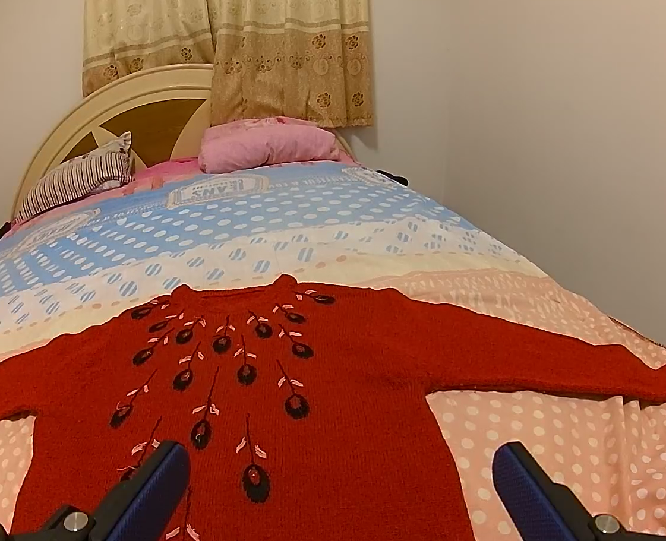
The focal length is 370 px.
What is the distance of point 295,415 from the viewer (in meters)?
0.28

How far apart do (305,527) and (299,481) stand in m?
0.04

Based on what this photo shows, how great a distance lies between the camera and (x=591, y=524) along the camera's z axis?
5.3 cm

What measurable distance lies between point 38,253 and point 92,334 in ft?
2.04

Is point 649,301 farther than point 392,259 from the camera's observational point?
Yes

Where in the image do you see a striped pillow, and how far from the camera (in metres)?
(81, 179), 1.343 metres

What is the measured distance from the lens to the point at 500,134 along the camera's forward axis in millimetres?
1617

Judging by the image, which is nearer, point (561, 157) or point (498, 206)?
point (561, 157)

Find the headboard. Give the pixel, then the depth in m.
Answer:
(111, 126), 1.524 m

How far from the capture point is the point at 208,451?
0.24 m

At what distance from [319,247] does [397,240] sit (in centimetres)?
13.9

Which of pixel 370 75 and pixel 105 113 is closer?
pixel 105 113

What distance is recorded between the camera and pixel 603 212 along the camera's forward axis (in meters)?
1.13

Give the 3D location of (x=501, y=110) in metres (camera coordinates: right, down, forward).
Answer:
(0.821, -0.838, 1.569)

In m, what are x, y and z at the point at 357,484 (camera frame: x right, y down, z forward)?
(0.016, 0.143, 0.214)

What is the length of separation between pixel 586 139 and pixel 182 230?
1453mm

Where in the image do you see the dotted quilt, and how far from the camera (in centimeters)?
[603,452], 21.9 centimeters

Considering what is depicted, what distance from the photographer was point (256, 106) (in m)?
1.69

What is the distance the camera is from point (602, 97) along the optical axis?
1005 mm

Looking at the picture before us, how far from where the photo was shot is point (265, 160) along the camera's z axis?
135.6cm
